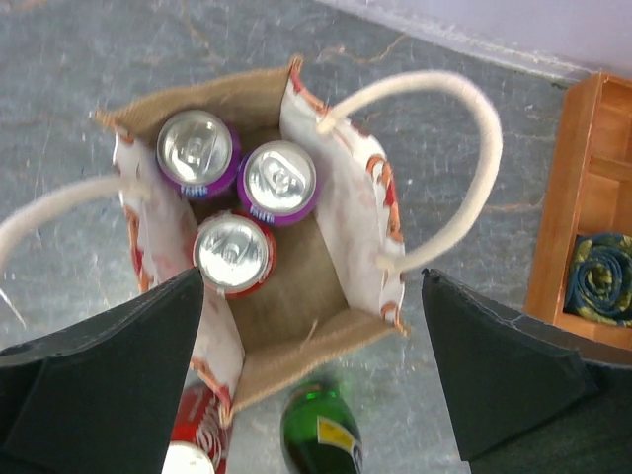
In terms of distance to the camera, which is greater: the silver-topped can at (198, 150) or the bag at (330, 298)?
the bag
